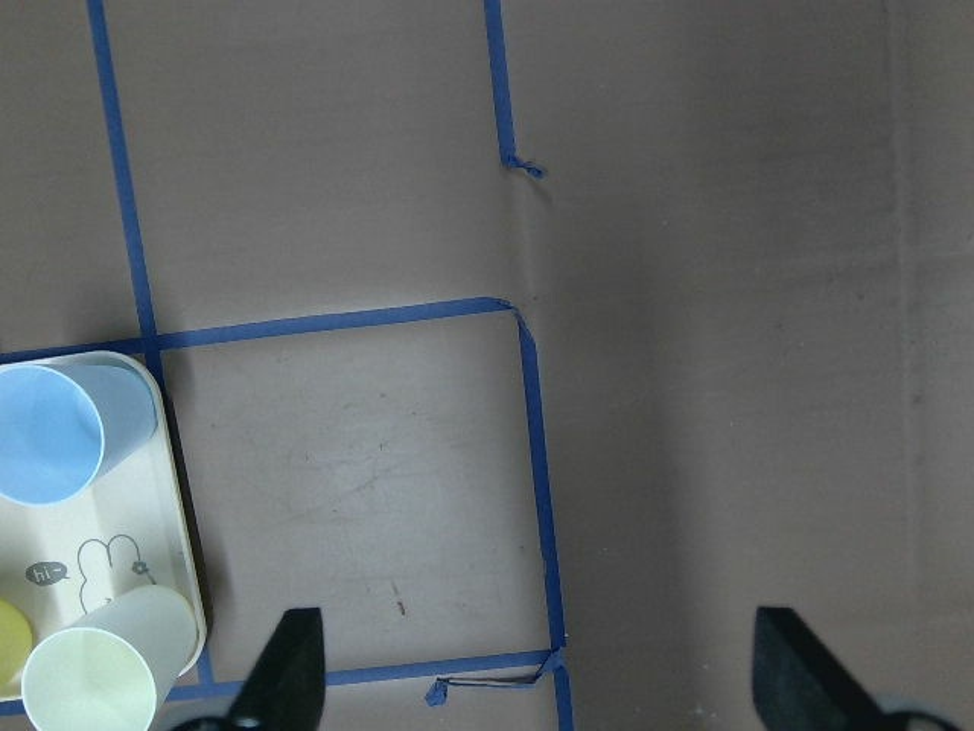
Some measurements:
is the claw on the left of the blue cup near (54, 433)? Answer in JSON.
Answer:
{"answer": false}
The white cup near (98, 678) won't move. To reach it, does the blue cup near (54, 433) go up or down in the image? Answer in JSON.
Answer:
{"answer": "down"}
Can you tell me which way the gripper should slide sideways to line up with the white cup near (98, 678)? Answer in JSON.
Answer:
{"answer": "left"}
